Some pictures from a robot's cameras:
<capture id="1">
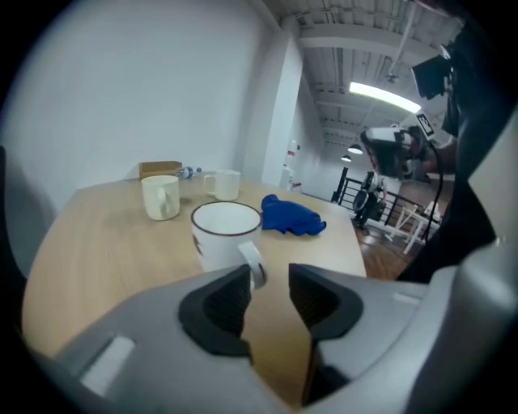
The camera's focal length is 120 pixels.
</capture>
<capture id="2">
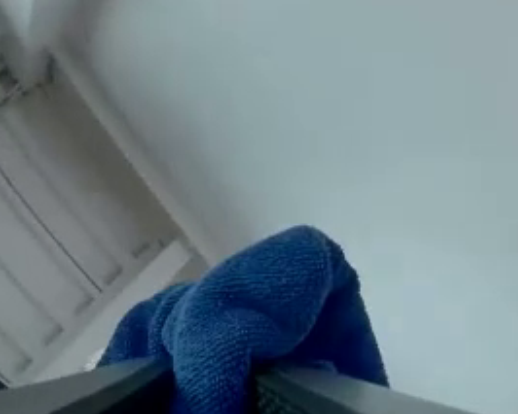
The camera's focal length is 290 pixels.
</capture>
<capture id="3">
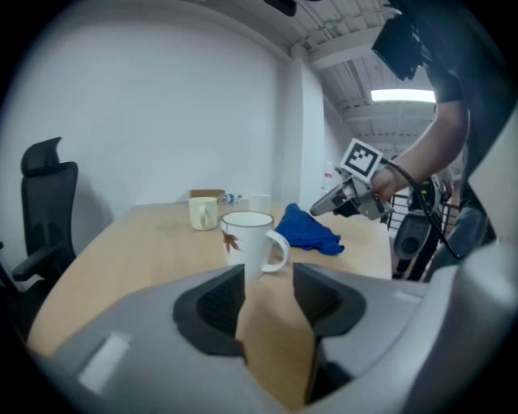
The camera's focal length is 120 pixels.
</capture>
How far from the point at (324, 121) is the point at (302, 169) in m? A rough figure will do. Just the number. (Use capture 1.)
2.2
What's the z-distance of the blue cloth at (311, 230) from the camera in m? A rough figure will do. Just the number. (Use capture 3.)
0.3
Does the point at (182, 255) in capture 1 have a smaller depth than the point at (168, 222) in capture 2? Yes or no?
Yes
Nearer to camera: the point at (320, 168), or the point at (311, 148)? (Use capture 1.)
point at (311, 148)
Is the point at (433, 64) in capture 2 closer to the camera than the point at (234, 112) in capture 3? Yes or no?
Yes
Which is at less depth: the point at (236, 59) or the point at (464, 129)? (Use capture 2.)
point at (464, 129)
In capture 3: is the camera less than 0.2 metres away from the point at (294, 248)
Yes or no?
No
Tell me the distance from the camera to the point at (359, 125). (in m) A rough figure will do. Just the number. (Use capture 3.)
2.4
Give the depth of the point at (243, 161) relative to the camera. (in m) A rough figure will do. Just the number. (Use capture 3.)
1.0
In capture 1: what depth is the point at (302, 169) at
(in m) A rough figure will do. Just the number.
3.2
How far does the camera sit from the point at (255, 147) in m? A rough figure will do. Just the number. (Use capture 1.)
1.1
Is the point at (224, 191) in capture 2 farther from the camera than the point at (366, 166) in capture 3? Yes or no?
Yes
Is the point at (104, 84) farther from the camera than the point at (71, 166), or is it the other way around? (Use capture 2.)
point at (71, 166)
